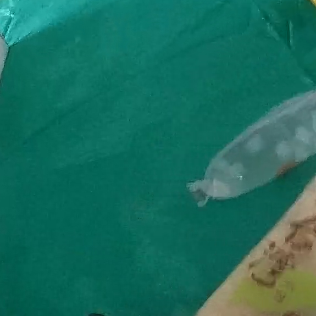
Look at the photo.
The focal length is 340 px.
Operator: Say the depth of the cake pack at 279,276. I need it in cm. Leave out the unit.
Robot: 9.7
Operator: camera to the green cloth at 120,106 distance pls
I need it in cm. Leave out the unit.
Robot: 18.7
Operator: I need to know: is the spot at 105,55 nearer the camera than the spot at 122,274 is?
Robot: No.
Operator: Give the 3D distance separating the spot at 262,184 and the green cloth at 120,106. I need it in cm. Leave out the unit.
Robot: 9.5
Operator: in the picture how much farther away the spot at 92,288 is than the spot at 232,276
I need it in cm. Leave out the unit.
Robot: 3.3
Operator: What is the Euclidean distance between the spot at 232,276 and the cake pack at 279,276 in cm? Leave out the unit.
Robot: 1.6
